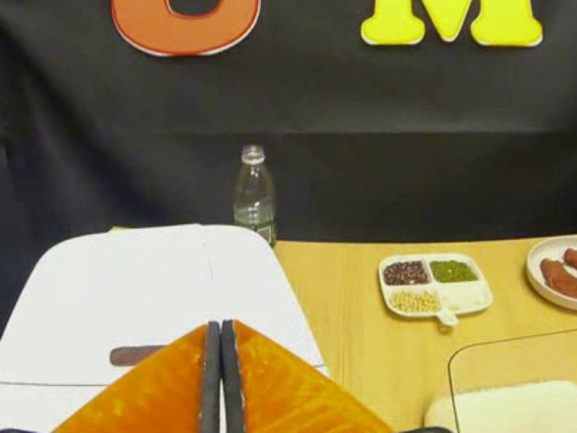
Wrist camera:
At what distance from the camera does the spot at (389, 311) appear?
about 590 mm
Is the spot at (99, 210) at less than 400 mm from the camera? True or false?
false
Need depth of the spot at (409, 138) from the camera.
about 764 mm
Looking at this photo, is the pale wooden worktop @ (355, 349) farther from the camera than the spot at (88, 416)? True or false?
true
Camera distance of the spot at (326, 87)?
about 730 mm
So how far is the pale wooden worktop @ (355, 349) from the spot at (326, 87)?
about 475 mm
